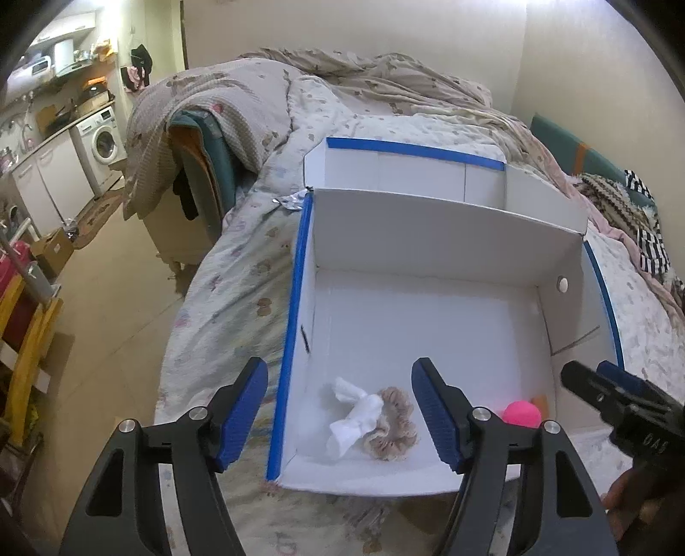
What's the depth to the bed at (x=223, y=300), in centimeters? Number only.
32
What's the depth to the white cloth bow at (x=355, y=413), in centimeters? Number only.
21
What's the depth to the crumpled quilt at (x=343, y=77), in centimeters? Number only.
106
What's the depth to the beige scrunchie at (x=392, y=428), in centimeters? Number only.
22
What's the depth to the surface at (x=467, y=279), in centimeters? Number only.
32
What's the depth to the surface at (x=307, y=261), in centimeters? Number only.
22
